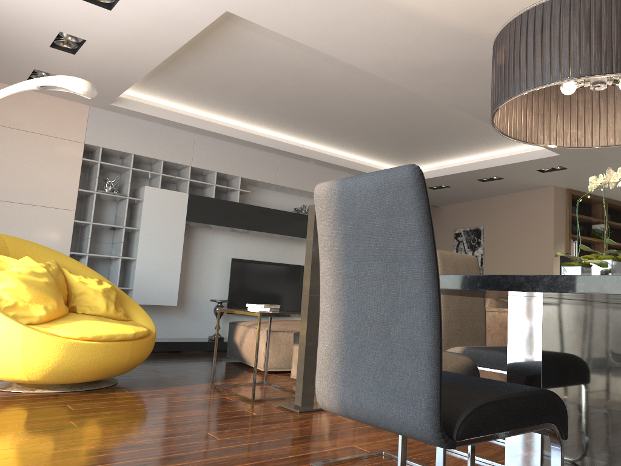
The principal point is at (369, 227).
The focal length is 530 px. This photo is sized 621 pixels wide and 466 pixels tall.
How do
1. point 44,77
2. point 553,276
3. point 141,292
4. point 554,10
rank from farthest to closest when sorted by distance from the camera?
point 141,292, point 44,77, point 554,10, point 553,276

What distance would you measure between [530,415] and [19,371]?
9.94ft

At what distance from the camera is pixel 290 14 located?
349 centimetres

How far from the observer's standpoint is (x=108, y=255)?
5524 mm

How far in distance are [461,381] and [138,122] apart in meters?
5.46

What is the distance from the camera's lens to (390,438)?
105 inches

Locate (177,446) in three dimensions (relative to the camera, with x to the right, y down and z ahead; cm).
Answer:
(-84, 96, 233)

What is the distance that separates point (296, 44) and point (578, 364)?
346 centimetres

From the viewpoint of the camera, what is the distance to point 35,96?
5177mm

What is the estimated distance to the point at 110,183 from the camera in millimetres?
5919

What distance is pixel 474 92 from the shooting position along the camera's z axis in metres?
4.59

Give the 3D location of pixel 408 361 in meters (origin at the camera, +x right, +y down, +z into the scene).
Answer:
(0.08, 0.28, 1.10)

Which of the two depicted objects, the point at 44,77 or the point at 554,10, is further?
the point at 44,77

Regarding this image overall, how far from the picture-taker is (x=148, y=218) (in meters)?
5.82

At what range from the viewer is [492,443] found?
2.69 m

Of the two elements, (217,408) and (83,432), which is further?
(217,408)

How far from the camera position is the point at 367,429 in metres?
2.83

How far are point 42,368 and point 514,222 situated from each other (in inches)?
268

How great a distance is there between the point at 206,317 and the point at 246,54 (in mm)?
3429

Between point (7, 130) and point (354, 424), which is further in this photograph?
point (7, 130)

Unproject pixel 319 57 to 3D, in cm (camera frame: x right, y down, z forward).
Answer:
(-42, -144, 452)

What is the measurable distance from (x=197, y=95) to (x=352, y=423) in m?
3.97

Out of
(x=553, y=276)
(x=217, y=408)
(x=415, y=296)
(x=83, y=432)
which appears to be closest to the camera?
(x=415, y=296)
